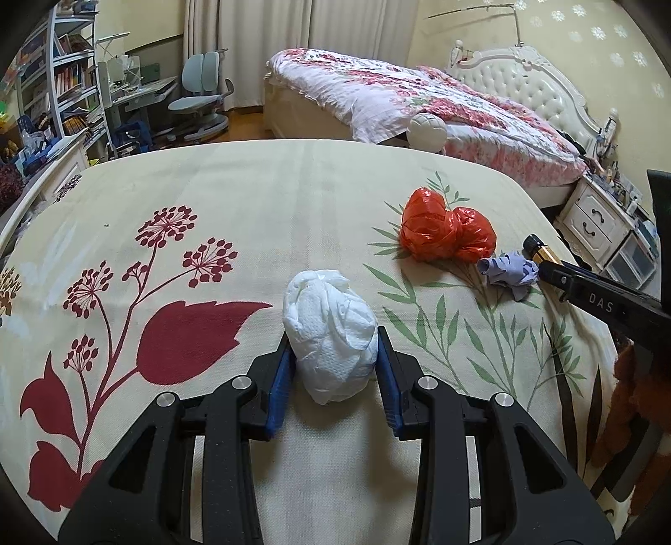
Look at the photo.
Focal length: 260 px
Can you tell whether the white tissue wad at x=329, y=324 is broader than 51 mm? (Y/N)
N
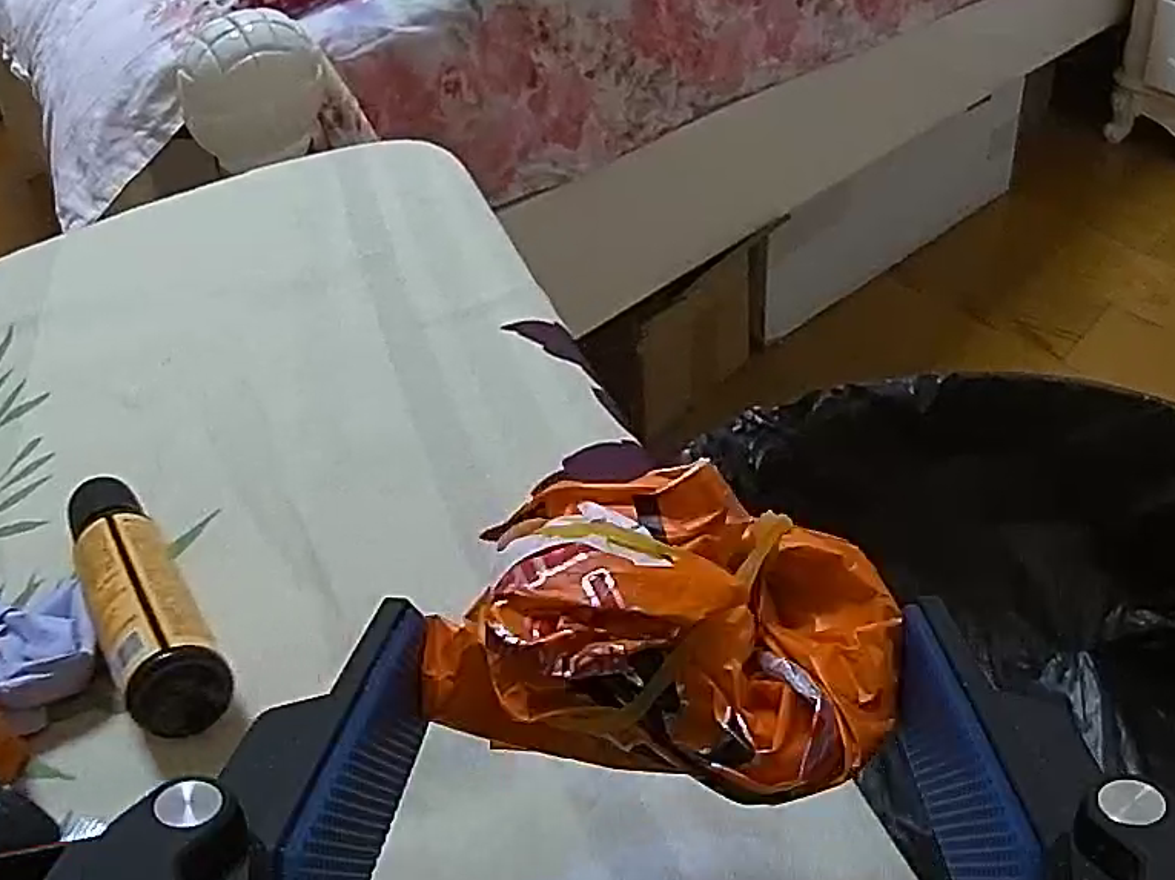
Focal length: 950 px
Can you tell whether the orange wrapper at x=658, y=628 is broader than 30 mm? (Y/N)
Y
